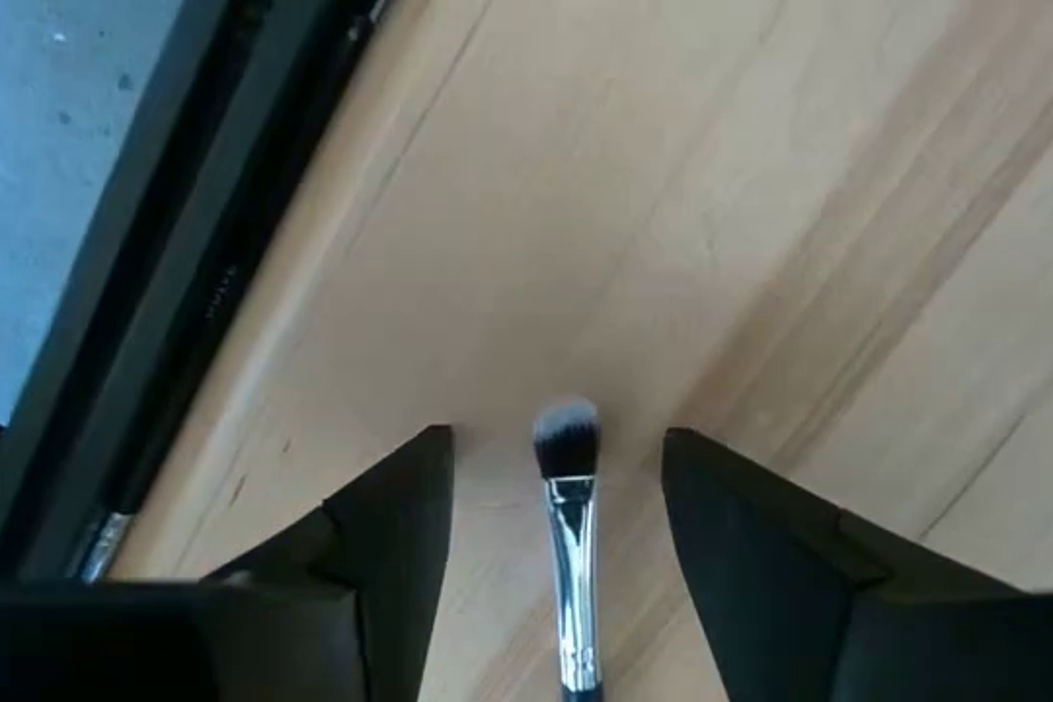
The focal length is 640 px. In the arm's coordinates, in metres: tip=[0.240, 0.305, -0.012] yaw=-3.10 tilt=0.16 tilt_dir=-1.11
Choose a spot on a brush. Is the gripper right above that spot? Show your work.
Brush: at (566, 517)
Spot straight below the gripper: (567, 453)
Gap right in the image ≈ 0.000 m
Gap up in the image ≈ -0.013 m
Image right, in the arm's axes = (cos(yaw), sin(yaw)) = (cos(-3.10), sin(-3.10)) = (-0.999, -0.042)
Image up, in the arm's axes = (-sin(yaw), cos(yaw)) = (0.042, -0.999)
Move = gap right * image right + gap up * image up = 0.000 * (-0.999, -0.042) + (-0.013) * (0.042, -0.999) = (-0.001, 0.013) m
New position = tip + move = (0.240, 0.305) + (-0.001, 0.013) = (0.239, 0.318) m
Distance to move = sqrt((-0.001)^2 + 0.013^2) = 0.013 m
Lined up (within 0.02 m)? 0.013 < 0.02, so yes
